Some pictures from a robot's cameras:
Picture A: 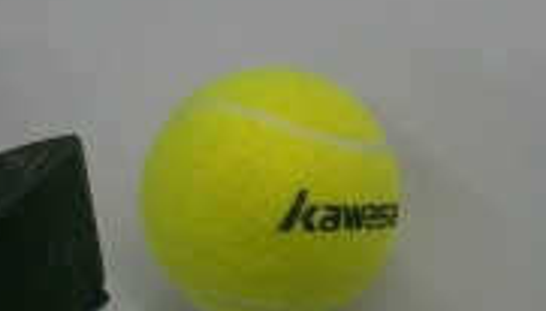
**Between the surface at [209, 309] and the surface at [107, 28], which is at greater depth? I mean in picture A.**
the surface at [107, 28]

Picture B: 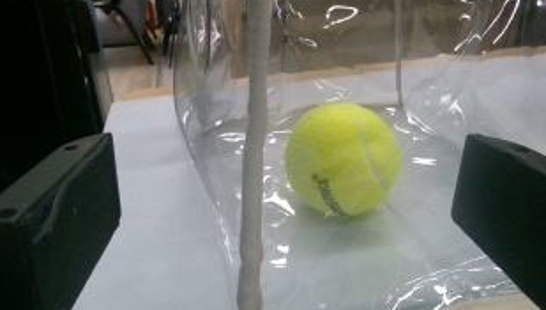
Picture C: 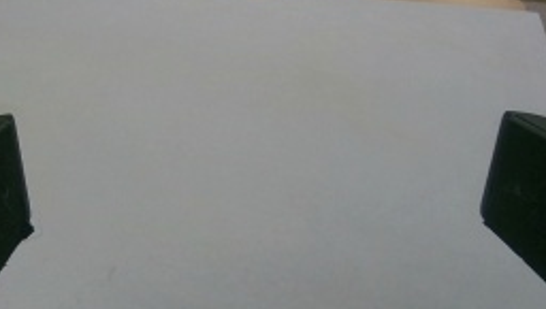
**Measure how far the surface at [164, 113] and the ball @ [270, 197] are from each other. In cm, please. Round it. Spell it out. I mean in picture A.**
eleven centimetres

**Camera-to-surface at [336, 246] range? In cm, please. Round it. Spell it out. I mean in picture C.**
nineteen centimetres

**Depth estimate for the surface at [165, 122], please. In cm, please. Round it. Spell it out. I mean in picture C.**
twenty-six centimetres

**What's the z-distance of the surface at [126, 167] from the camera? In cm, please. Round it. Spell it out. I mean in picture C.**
twenty-three centimetres

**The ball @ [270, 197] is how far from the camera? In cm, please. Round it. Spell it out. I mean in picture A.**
fourteen centimetres

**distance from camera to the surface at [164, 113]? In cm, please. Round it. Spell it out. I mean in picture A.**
twenty-four centimetres

